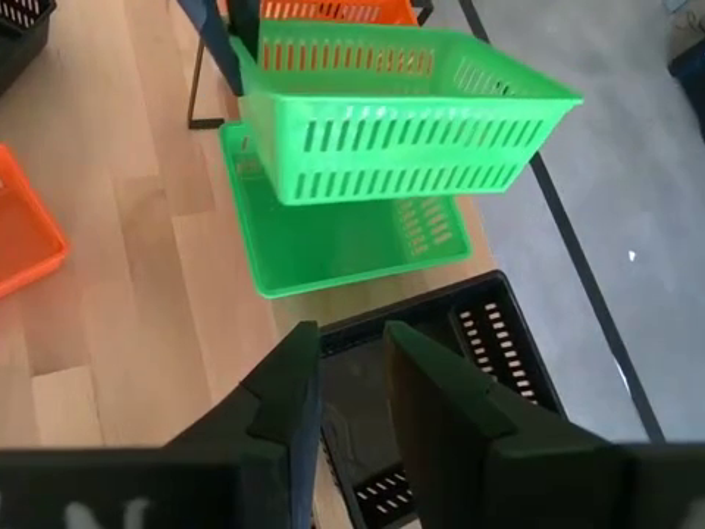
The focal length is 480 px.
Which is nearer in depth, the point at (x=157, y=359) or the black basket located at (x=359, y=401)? The black basket located at (x=359, y=401).
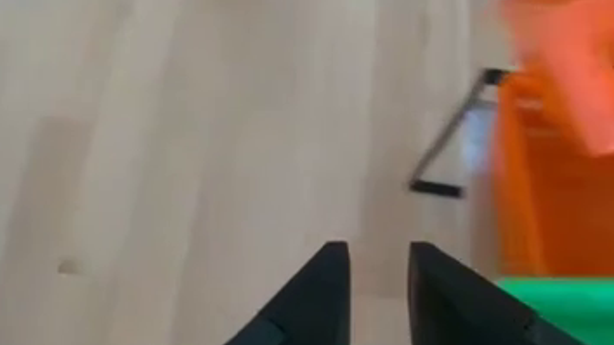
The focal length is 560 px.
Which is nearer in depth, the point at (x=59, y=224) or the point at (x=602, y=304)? The point at (x=602, y=304).
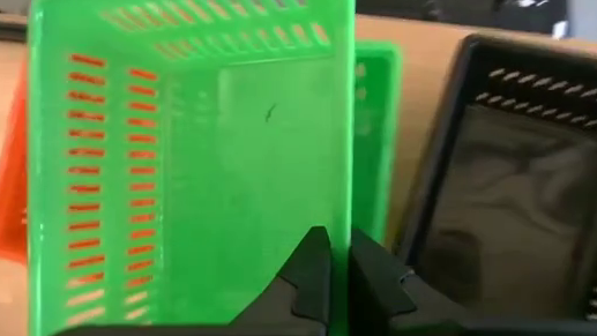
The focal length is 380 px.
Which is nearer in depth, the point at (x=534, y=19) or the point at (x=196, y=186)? The point at (x=196, y=186).
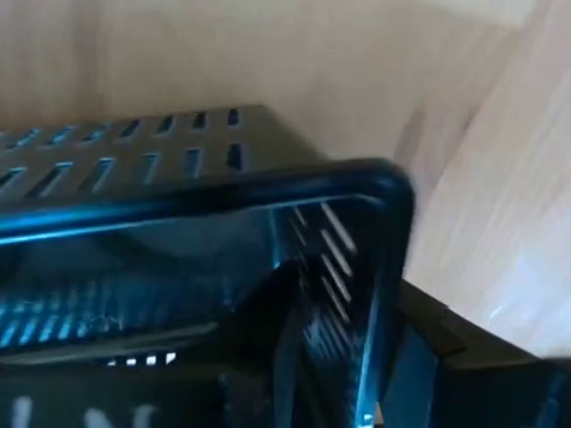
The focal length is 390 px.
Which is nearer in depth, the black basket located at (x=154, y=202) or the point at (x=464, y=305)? The black basket located at (x=154, y=202).
